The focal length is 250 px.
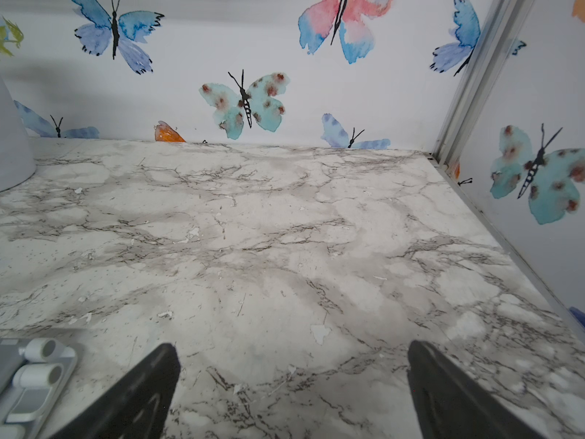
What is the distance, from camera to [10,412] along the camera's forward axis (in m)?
0.143

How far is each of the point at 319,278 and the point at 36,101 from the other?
56.3 centimetres

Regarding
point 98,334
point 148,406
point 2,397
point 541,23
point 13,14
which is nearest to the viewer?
point 148,406

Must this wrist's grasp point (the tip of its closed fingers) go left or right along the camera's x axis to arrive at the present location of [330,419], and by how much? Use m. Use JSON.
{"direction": "right", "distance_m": 0.025}

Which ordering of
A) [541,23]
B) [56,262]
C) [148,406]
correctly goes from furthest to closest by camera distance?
[541,23] > [56,262] > [148,406]

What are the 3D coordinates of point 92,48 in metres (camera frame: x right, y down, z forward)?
(-0.314, -0.249, 0.374)

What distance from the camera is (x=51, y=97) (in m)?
0.413

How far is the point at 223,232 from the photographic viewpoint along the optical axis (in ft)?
0.878

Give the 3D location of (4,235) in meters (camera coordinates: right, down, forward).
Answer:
(-0.296, 0.015, 0.245)

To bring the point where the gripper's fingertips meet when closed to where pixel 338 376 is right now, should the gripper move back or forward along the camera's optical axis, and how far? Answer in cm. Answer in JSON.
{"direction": "forward", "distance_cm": 7.8}

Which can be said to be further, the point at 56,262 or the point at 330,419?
the point at 56,262

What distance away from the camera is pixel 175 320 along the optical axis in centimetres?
19.3

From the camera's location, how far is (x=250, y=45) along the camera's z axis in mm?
375

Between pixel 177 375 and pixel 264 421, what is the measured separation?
85mm

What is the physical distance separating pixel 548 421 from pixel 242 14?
50.3 cm

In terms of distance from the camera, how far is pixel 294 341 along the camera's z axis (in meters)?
0.188

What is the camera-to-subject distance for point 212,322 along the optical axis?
19.4 cm

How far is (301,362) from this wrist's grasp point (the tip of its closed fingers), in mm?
95

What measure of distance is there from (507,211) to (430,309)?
24.2cm

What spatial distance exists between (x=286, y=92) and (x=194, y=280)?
324 millimetres

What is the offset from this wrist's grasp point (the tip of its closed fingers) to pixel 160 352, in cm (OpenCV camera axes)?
(-4.6, -0.6, -0.9)

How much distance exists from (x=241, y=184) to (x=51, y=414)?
0.853ft

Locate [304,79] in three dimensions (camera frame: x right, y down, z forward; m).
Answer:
(0.019, -0.213, 0.401)

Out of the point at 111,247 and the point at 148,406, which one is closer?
the point at 148,406

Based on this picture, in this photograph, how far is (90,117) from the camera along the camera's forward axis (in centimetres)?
43.2

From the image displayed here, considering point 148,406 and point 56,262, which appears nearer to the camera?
point 148,406

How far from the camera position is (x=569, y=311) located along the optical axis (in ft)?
0.897
